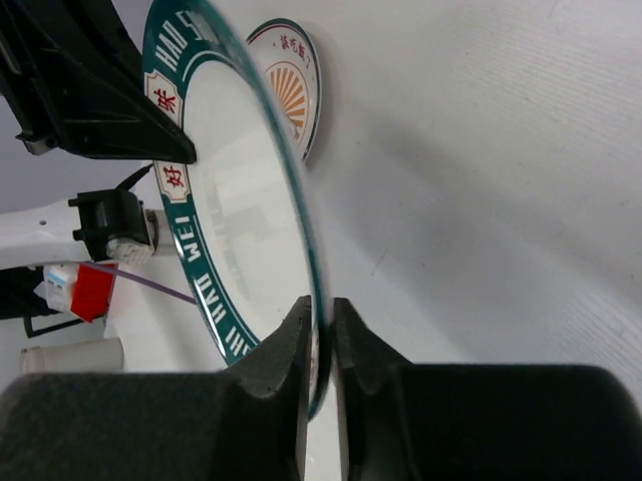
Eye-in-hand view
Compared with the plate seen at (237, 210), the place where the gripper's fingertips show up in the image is lower.
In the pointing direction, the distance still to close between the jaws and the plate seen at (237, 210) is 3 inches.
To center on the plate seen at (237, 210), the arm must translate left.
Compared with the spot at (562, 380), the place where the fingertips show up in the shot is higher.
